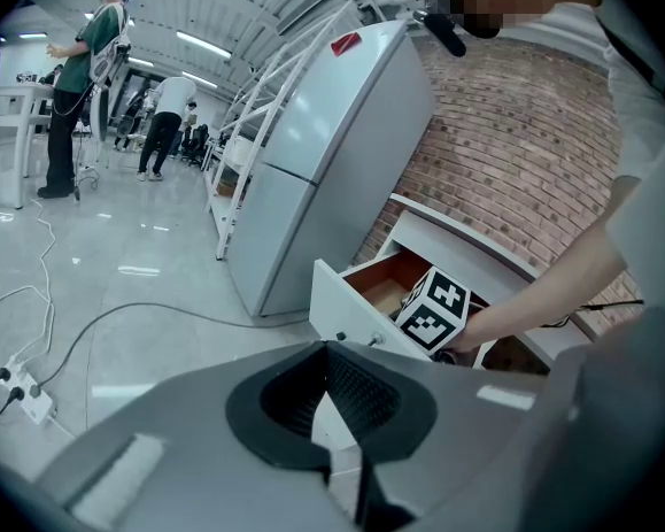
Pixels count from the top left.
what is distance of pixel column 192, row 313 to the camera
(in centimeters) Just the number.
62.1
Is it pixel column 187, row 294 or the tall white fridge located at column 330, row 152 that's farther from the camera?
pixel column 187, row 294
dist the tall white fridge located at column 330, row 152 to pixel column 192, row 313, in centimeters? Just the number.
85.3
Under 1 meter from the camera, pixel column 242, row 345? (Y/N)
Y
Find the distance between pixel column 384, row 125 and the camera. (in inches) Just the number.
22.8
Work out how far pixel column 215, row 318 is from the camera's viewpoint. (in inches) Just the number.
26.3
